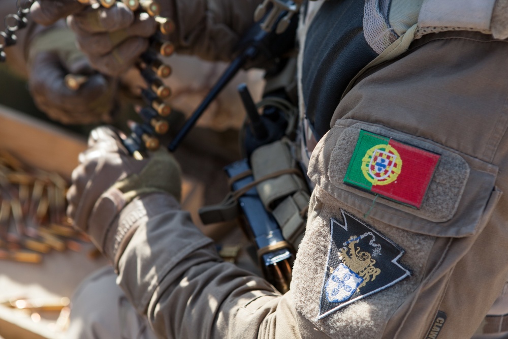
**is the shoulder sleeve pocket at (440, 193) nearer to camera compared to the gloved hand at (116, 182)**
Yes

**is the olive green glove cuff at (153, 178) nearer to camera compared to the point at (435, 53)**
No

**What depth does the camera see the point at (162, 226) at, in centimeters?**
It's roughly 75.6 cm from the lens.

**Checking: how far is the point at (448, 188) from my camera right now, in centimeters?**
It's about 56.3 cm away.

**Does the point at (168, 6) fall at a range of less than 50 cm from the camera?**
No

